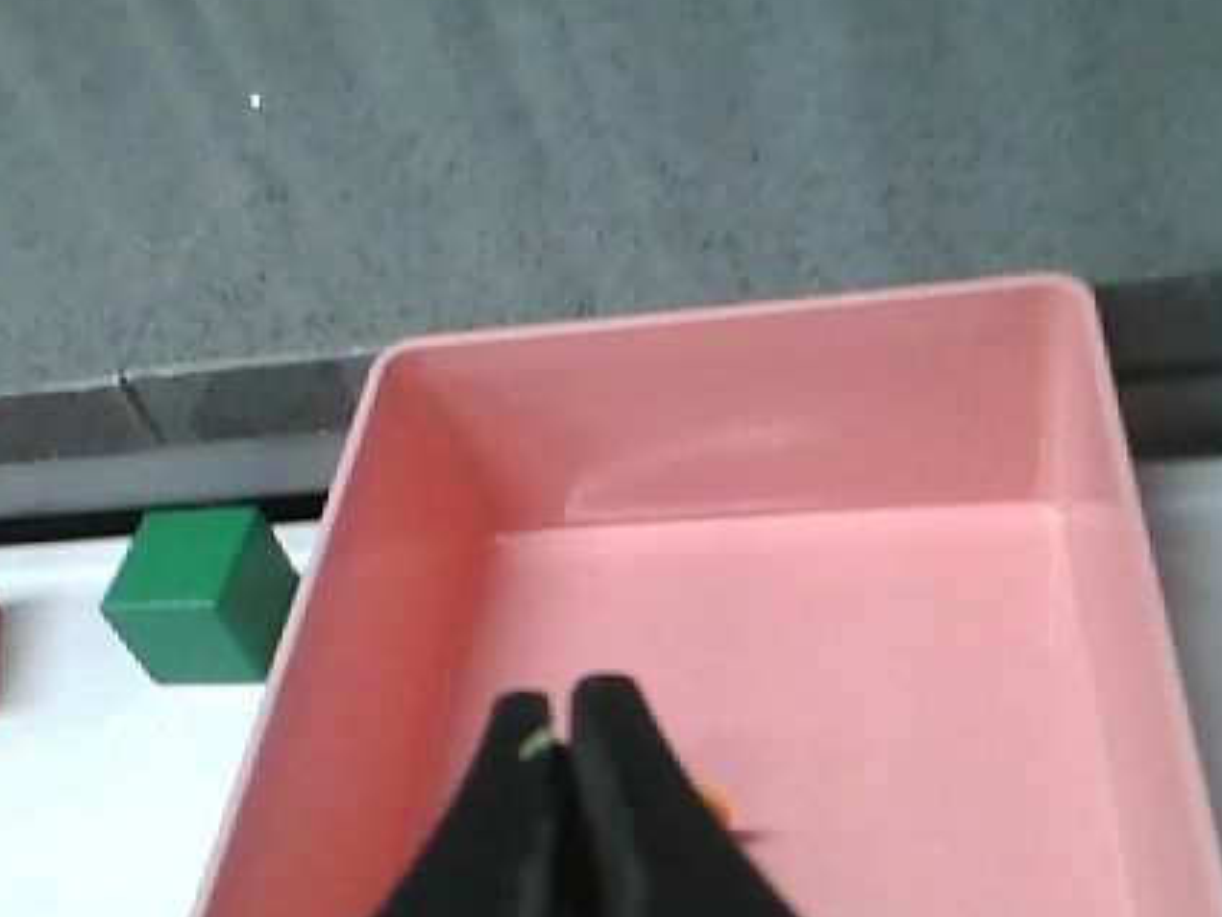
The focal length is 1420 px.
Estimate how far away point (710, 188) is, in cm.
54.5
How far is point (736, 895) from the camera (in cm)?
8.1
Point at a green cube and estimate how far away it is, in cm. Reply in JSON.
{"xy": [197, 604], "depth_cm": 51.0}
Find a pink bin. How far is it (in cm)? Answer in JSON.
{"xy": [843, 523], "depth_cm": 52.3}
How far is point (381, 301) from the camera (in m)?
0.54
